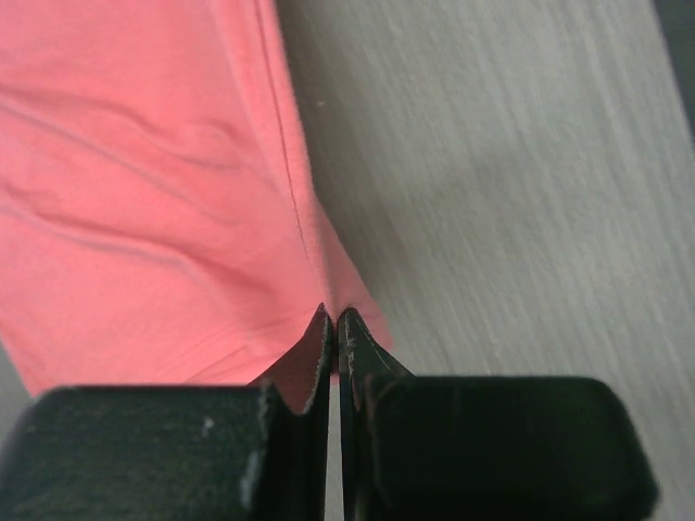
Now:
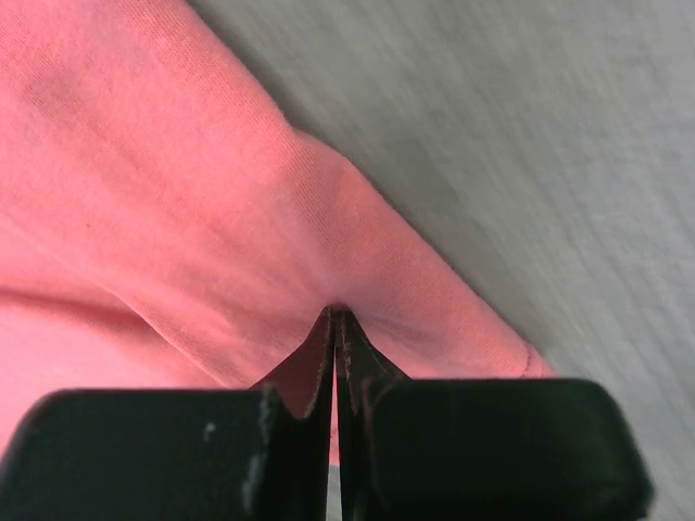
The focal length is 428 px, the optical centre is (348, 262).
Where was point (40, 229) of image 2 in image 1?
[194, 202]
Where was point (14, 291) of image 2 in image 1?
[152, 235]
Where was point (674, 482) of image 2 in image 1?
hidden
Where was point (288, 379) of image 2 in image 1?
on the gripper
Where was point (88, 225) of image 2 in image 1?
[221, 205]
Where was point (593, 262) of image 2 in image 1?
[441, 270]
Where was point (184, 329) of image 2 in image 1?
[240, 274]
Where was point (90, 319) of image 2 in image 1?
[186, 260]
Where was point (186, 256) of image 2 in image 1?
[261, 231]
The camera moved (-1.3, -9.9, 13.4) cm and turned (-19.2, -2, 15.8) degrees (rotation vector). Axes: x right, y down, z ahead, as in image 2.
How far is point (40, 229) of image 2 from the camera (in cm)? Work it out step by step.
Match in image 1: (194, 202)
Lens distortion: small
Without the rotation = (194, 202) rotated by (19.2, 2, -15.8) degrees = (165, 95)
Shift in y = 95 - 229 = -134 px
Pixels from centre = 95 - 262 = -167 px
Depth = (focal length * move down - pixels from centre * move ahead) / shift = (428 * (-9.9) - (-167) * 13.4) / (-134) = (-4237.2 - (-2237.8)) / (-134) = -1999.4 / (-134) = 14.9 cm
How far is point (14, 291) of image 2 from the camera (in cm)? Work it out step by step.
Match in image 1: (152, 235)
Lens distortion: small
Without the rotation = (152, 235) rotated by (19.2, 2, -15.8) degrees = (139, 143)
Shift in y = 143 - 291 = -148 px
Pixels from centre = 143 - 262 = -119 px
Depth = (focal length * move down - pixels from centre * move ahead) / shift = (428 * (-9.9) - (-119) * 13.4) / (-148) = (-4237.2 - (-1594.6)) / (-148) = -2642.6 / (-148) = 17.9 cm
